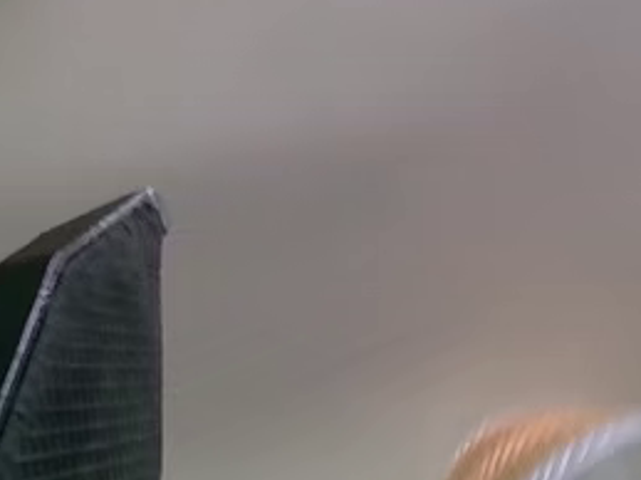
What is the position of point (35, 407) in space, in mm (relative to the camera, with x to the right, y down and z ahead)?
(-20, 12, 72)

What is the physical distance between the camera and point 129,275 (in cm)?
9.2

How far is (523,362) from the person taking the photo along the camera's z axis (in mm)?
241

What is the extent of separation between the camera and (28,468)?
7.0 cm

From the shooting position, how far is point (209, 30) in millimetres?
234

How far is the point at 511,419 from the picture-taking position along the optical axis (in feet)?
0.783

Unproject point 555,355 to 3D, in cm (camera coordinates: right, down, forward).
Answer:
(5.7, 2.8, 24.3)

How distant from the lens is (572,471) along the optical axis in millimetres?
229

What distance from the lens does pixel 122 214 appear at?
0.301 feet

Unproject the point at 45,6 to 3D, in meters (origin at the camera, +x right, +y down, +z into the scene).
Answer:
(-0.065, -0.056, 0.227)

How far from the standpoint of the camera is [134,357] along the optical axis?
0.092m

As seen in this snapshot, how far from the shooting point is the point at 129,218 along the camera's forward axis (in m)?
0.093
